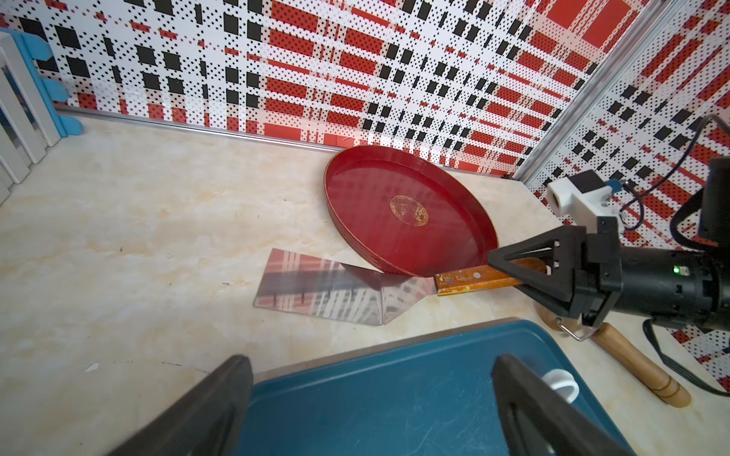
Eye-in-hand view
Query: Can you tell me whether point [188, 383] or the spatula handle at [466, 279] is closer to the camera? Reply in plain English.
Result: It looks like point [188, 383] is nearer.
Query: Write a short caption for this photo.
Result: Robot gripper holding a metal spatula
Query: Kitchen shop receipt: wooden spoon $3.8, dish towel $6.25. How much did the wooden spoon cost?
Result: $3.8
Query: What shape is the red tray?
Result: Round
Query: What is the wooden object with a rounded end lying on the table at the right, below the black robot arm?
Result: It looks like a rolling pin.
